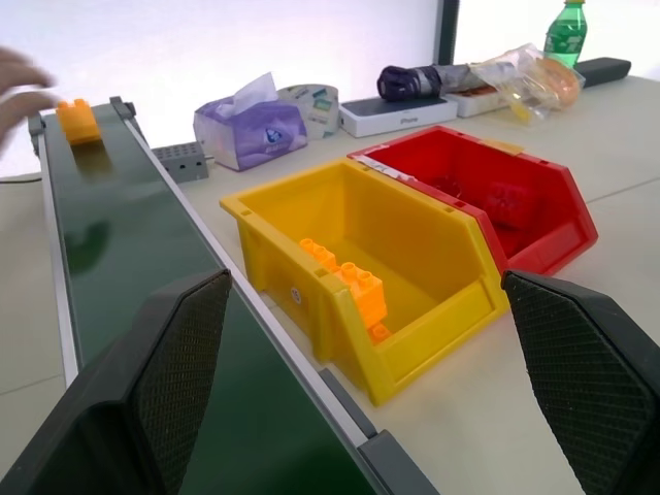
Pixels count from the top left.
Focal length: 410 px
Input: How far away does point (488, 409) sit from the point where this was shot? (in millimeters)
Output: 232
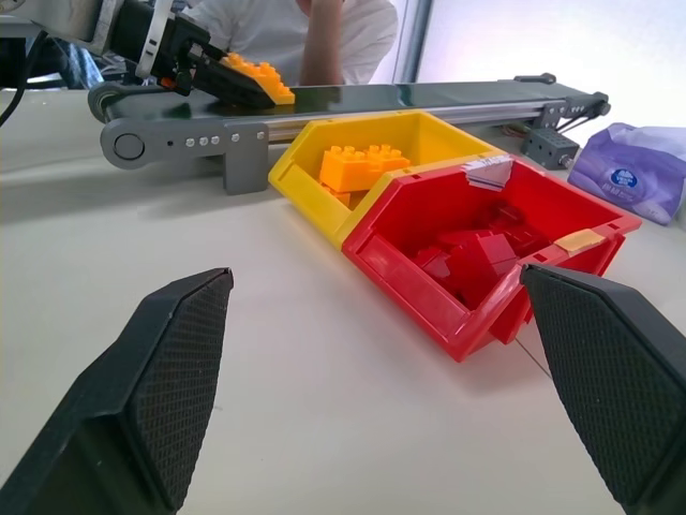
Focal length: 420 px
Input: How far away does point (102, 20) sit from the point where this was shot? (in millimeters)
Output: 341
